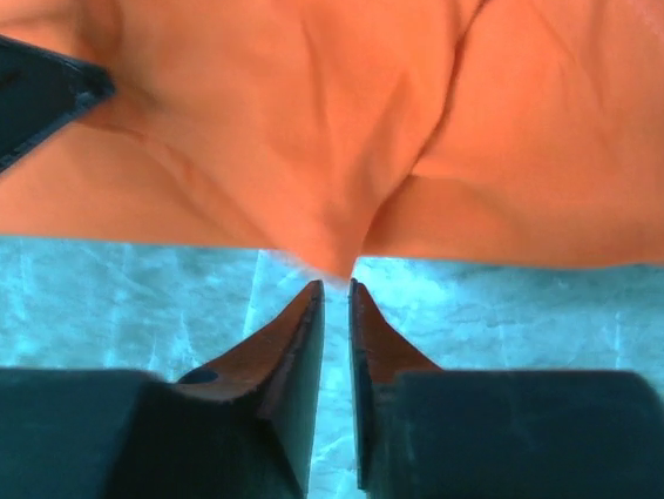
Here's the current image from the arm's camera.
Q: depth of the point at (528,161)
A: Roughly 15.2 centimetres.
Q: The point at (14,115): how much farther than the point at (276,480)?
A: Roughly 9.7 centimetres farther from the camera.
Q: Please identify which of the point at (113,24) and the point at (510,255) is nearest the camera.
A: The point at (510,255) is closest.
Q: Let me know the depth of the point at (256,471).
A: The depth is 6.2 centimetres.
